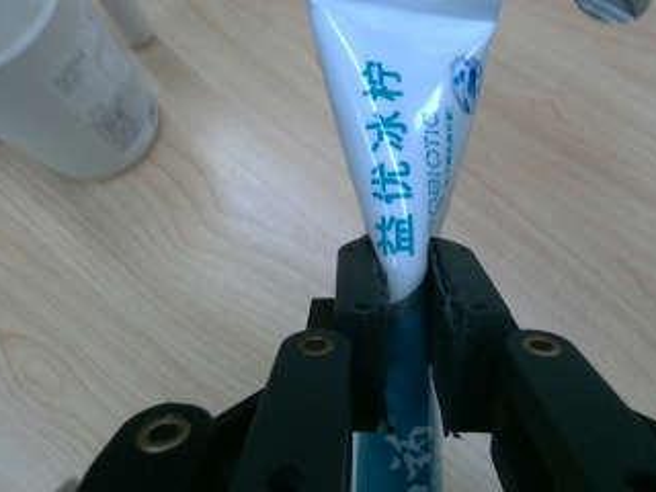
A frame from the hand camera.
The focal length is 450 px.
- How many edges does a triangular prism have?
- Nine
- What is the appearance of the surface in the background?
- Light wood grain
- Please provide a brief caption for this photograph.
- A gripper holding a tube
- What depth would a depth sensor at the camera report for pixel (624, 56)? I need it in m. A rough figure will do. Format: JSON
- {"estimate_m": 0.25}
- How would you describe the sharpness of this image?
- Somewhat soft and grainy
- how far apart the white toothpaste tube at (411, 124) and pixel (9, 179)
I need it in m. A rough figure will do. Format: JSON
- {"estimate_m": 0.27}
- Could you work out the distance between pixel (550, 232) and pixel (417, 177)? I need it in m. A rough figure will do. Format: JSON
- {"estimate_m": 0.18}
